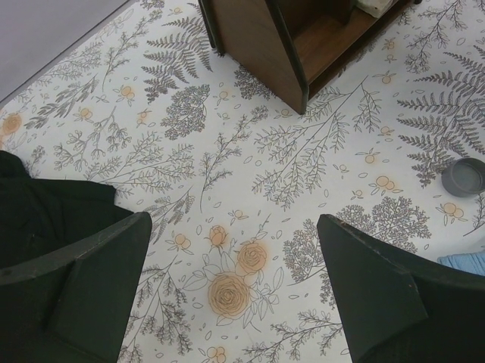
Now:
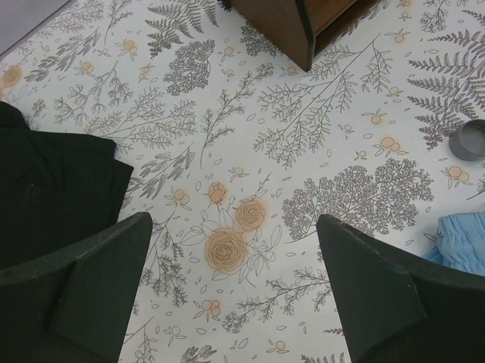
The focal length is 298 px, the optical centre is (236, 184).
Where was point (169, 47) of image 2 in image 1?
[165, 92]
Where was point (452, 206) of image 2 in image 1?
[449, 242]
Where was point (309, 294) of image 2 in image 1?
[314, 337]
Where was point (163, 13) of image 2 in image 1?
[158, 60]
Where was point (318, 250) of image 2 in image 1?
[321, 292]
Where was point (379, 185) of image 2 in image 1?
[377, 224]
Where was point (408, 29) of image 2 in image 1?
[394, 71]
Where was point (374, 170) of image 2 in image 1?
[371, 209]
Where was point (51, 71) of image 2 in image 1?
[50, 118]
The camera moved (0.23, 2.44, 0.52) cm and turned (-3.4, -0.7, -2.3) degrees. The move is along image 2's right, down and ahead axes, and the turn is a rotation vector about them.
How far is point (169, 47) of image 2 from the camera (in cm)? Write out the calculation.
In image 1: (165, 92)
Lens distortion: small
Without the rotation = (165, 92) rotated by (3.4, 0.7, 2.3) degrees = (172, 70)
Disparity in y = 70 - 47 = 23 px
Pixels from centre = 70 - 184 = -114 px
Depth = (focal length · move down - pixels from centre · move ahead) / disparity = (298 · 2.44 - (-114) · 0.52) / 23 = (727.12 - (-59.28)) / 23 = 786.4 / 23 = 34.2 cm
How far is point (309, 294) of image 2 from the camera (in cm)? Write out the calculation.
In image 1: (314, 337)
Lens distortion: small
Without the rotation = (314, 337) rotated by (3.4, 0.7, 2.3) degrees = (310, 319)
Disparity in y = 319 - 294 = 25 px
Pixels from centre = 319 - 184 = 135 px
Depth = (focal length · move down - pixels from centre · move ahead) / disparity = (298 · 2.44 - 135 · 0.52) / 25 = (727.12 - 70.2) / 25 = 656.92 / 25 = 26.3 cm
